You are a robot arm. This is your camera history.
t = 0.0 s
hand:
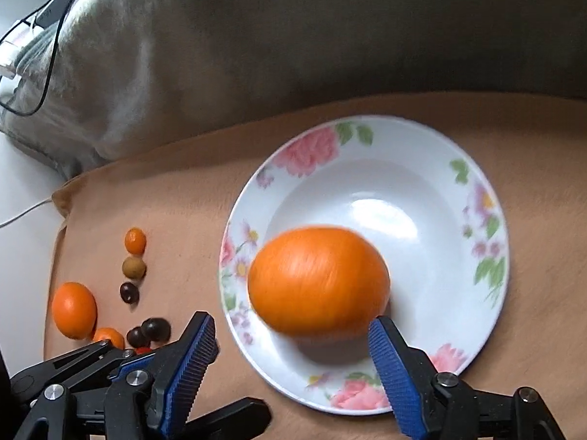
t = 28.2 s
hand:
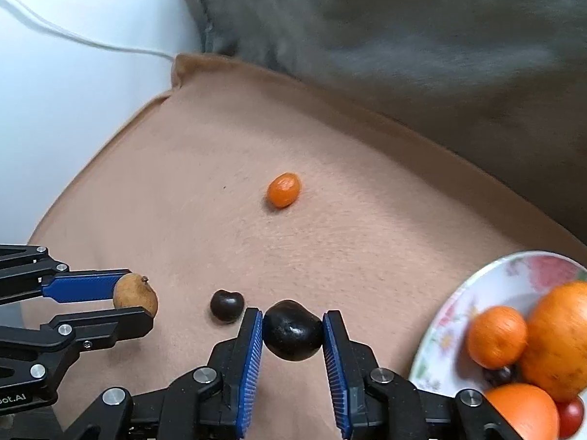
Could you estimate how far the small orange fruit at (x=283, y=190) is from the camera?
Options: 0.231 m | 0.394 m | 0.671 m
0.231 m
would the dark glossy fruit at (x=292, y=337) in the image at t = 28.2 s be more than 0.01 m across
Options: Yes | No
Yes
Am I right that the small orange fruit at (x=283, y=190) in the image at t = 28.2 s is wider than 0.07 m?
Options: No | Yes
No
